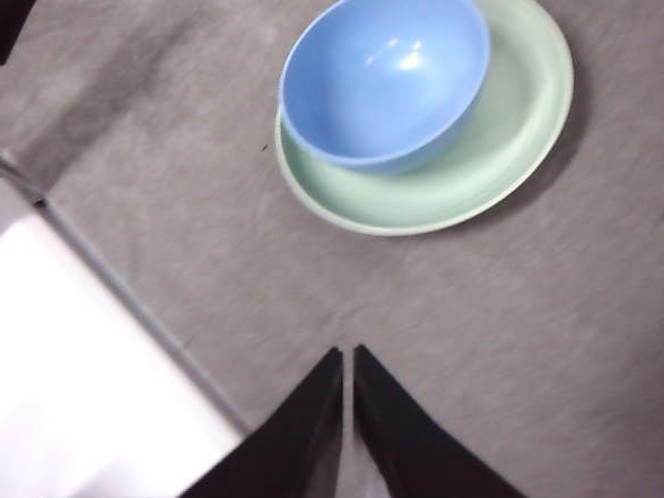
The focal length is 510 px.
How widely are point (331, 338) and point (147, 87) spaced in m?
0.30

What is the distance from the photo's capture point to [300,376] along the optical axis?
325 millimetres

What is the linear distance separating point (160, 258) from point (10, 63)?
338 mm

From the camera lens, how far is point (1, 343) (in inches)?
16.30

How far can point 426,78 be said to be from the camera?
1.183 ft

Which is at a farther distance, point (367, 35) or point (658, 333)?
point (367, 35)

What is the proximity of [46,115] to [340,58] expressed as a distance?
0.31 m

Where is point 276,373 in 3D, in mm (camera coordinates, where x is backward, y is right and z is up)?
(-332, -36, -80)

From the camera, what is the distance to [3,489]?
36.5 centimetres

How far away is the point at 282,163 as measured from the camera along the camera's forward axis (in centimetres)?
36.3

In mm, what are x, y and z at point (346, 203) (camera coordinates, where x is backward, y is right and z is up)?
(-354, 10, 32)

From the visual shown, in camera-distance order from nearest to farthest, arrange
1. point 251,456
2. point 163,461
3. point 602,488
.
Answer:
point 251,456 < point 602,488 < point 163,461

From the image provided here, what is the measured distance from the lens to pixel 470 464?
0.07 m

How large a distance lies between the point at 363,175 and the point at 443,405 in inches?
6.44

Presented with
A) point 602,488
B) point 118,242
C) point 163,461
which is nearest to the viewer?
point 602,488

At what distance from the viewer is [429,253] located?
327 millimetres

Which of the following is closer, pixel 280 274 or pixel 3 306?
pixel 280 274

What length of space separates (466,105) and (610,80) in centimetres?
11.4

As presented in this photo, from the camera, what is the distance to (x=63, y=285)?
414mm

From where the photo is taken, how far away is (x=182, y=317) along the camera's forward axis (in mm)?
369

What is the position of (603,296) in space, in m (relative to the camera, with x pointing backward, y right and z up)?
(-0.283, 0.152, -0.027)

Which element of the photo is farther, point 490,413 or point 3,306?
point 3,306

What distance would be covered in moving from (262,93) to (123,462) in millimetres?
292
